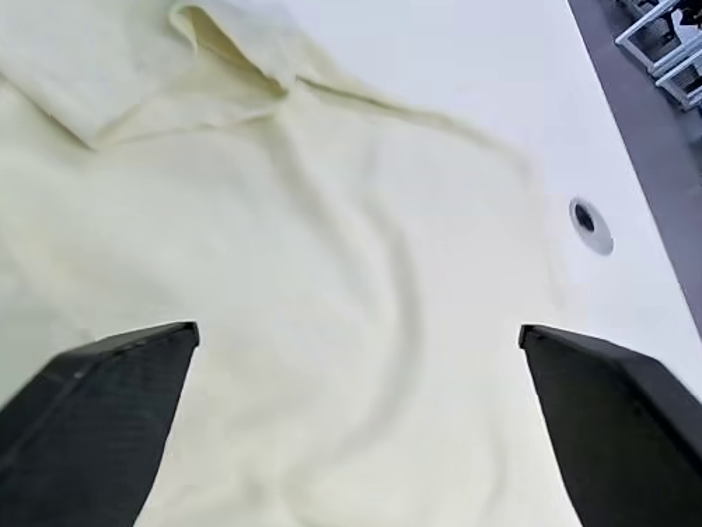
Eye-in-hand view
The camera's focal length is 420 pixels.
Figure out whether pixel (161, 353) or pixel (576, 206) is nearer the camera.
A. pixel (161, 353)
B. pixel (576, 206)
A
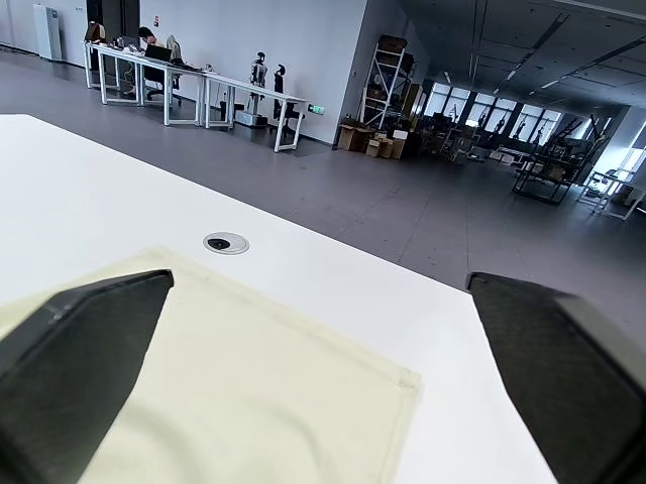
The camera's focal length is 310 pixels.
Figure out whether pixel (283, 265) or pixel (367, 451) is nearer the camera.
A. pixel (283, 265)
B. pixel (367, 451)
B
